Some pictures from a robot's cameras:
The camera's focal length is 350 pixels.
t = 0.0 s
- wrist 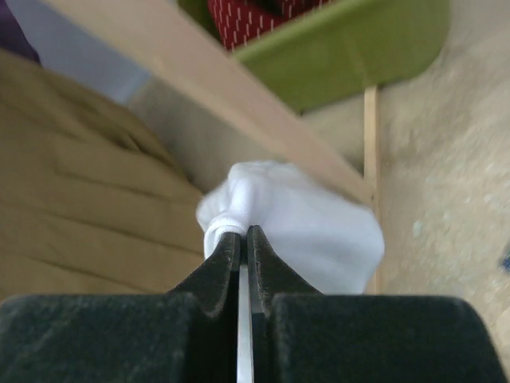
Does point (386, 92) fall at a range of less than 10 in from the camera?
no
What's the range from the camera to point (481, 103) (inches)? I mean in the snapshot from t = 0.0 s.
Point (481, 103) sits 13.7 in from the camera.
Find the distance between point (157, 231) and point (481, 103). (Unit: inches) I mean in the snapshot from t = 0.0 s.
Taking depth into account, point (157, 231) and point (481, 103) are 15.5 in apart.
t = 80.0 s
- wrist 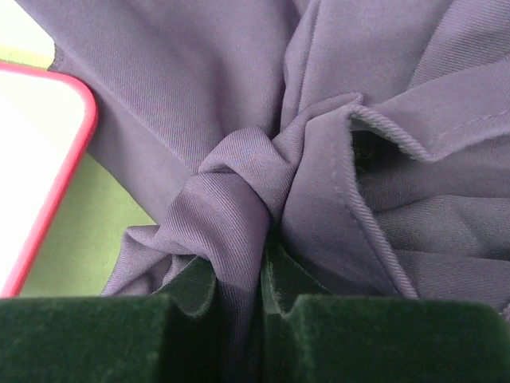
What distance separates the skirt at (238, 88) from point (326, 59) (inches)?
The vector from the skirt at (238, 88) to point (326, 59) has a length of 1.6 in.
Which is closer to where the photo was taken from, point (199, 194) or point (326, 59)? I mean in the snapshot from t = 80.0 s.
Between point (326, 59) and point (199, 194), the nearer to the camera turns out to be point (199, 194).
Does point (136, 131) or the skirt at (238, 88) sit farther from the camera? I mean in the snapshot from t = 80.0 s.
As for point (136, 131) and the skirt at (238, 88), the farther away is point (136, 131).
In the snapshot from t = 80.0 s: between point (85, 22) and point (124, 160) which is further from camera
Between point (85, 22) and point (124, 160), the one lying at greater depth is point (124, 160).
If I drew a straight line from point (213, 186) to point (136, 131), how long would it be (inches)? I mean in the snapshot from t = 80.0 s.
The actual distance between point (213, 186) and point (136, 131) is close to 3.8 in.
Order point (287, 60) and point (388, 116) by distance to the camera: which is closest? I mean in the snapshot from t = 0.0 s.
From the camera's viewpoint, the closer of point (287, 60) and point (388, 116) is point (287, 60).
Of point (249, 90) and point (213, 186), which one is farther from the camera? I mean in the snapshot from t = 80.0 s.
From the camera's viewpoint, the farther of point (213, 186) and point (249, 90) is point (249, 90).
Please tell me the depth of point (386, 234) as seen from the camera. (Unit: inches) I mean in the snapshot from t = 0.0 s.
The estimated depth of point (386, 234) from the camera is 14.5 in.
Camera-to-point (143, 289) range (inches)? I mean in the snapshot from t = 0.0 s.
Point (143, 289) has a depth from the camera of 16.4 in.
